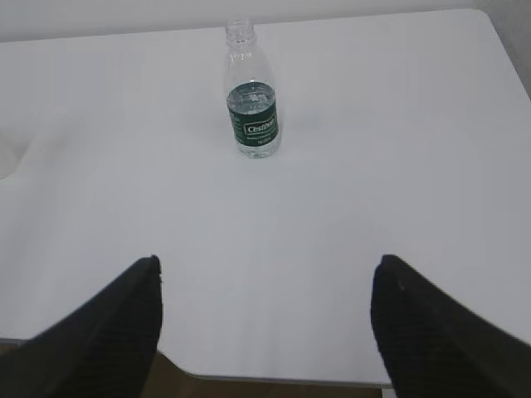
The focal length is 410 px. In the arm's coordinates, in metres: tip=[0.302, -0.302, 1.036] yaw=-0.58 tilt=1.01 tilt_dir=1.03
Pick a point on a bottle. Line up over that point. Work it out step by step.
Bottle: at (250, 107)
Spot straight below the gripper: (280, 391)
Offset right in the picture ≈ -0.022 m
Offset up in the picture ≈ 0.281 m
Picture right, in the arm's axes = (cos(yaw), sin(yaw)) = (cos(-0.58), sin(-0.58)) = (0.836, -0.548)
Picture up, in the arm's axes = (-sin(yaw), cos(yaw)) = (0.548, 0.836)
Move = offset right * picture right + offset up * picture up = -0.022 * (0.836, -0.548) + 0.281 * (0.548, 0.836) = (0.136, 0.247) m
Goal = tip + move = (0.302, -0.302) + (0.136, 0.247) = (0.438, -0.055) m
Length of the move = sqrt(0.136^2 + 0.247^2) = 0.282 m
Already lined up (within 0.02 m)? 0.282 >= 0.02, so no
